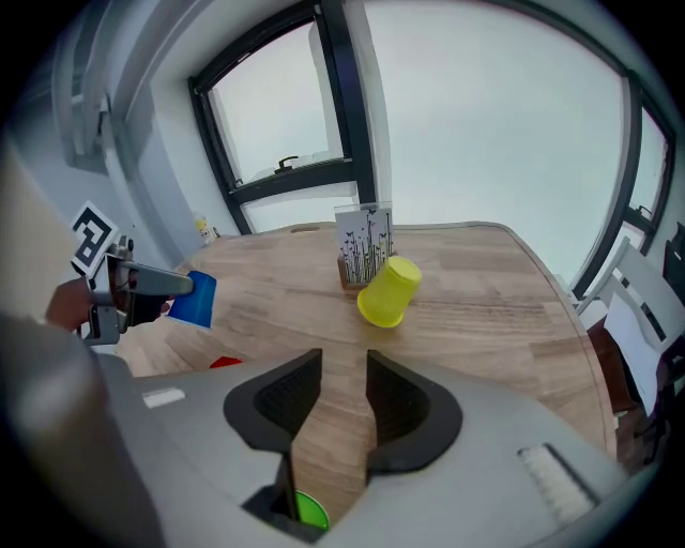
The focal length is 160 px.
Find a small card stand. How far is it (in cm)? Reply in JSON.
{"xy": [361, 248], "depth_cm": 26.3}
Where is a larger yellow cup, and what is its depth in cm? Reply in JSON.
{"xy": [387, 292], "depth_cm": 18.8}
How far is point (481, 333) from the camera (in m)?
0.18
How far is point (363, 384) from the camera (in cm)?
16.9
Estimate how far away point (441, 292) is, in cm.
25.0
